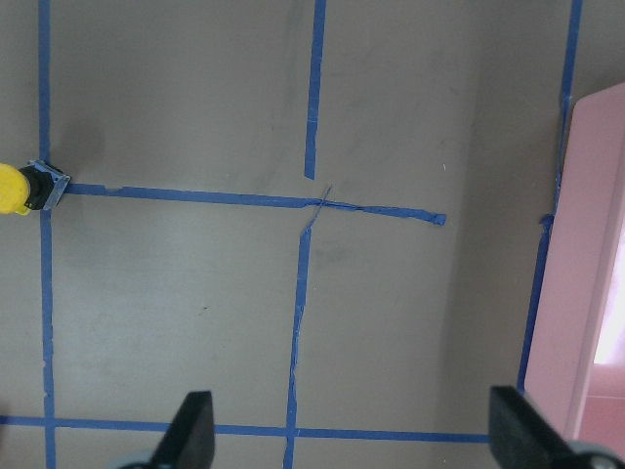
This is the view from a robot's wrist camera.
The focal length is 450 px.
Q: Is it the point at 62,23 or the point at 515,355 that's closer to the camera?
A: The point at 62,23.
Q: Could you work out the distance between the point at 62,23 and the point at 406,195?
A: 0.345 metres.
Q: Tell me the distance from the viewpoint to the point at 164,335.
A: 0.445 metres.
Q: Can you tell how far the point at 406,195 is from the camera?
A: 0.433 metres.
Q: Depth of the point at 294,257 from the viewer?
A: 0.438 metres.
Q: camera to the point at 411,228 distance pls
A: 0.438 metres.
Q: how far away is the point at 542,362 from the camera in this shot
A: 0.436 metres.
